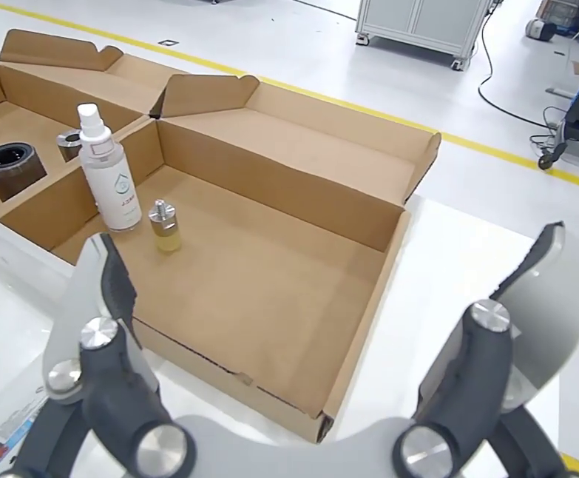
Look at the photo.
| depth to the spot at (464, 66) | 101in |
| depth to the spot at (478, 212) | 55in |
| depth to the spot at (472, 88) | 91in |
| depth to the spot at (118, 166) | 13in |
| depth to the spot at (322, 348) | 13in |
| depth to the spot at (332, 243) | 16in |
